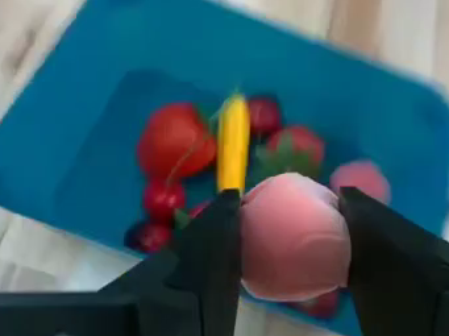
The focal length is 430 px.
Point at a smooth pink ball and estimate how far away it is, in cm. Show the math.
Pixel: (295, 236)
Edge pixels: (295, 174), (295, 301)
Size in pixels = 301 − 174 = 127 px
Real size ≈ 3.0 cm
Depth = focal length × real size / size in pixels = 430 × 3.0 / 127 = 10.2 cm
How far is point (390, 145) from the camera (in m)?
0.240
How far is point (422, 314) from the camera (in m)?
0.064
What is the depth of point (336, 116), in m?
0.249
